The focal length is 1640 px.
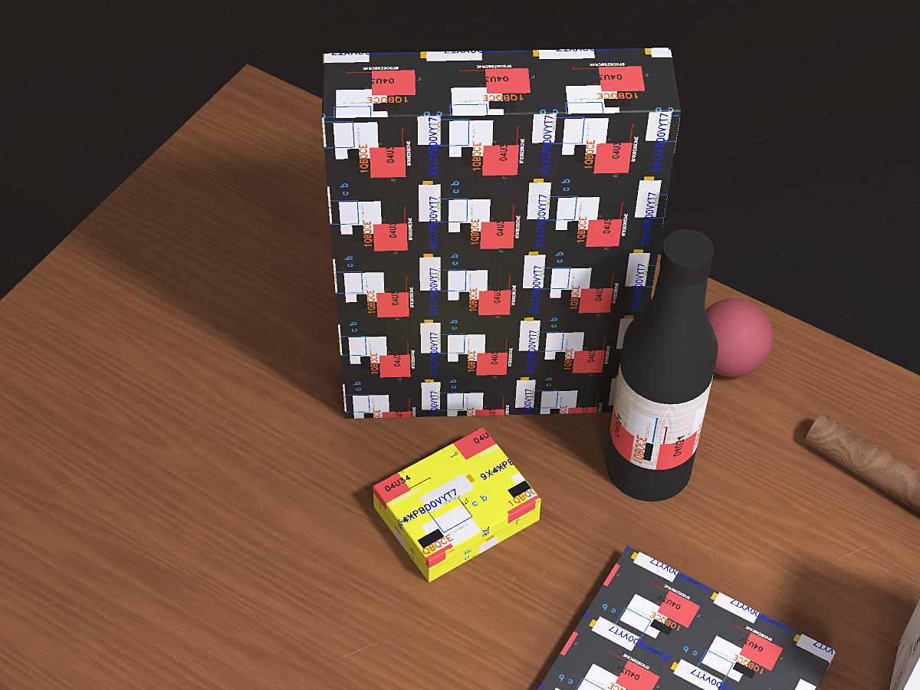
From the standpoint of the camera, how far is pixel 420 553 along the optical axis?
3.525ft

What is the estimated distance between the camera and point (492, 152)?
0.960 m

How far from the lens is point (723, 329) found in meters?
1.156

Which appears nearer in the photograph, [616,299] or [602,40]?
[616,299]

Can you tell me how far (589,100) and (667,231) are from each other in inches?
49.43

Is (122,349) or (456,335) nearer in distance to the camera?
(456,335)

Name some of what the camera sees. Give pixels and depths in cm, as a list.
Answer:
- bottle (665,376): 101.8 cm
- ball (740,336): 115.3 cm

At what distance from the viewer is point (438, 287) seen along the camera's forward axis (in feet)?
3.465

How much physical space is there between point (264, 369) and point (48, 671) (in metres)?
0.270

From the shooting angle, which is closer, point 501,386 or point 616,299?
point 616,299

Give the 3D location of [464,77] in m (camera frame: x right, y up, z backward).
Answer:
(0.003, 0.156, -0.954)

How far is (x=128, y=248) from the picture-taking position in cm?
126.5

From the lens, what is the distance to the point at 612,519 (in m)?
1.120

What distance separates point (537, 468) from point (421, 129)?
0.301 meters

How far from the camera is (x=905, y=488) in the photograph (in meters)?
1.113

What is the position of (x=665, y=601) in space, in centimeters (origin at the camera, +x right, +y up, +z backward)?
(13.3, -16.7, -106.5)

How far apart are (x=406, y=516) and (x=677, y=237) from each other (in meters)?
0.268

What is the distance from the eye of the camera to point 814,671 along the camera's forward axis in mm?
1036
